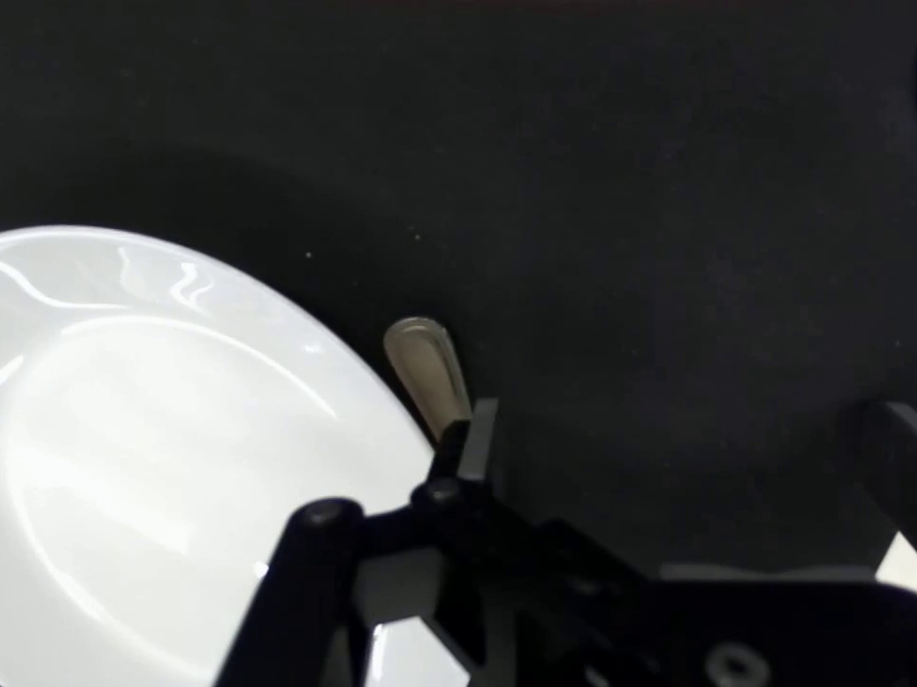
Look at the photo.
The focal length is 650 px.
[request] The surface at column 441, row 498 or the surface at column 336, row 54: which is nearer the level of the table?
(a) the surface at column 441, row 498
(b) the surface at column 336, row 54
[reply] b
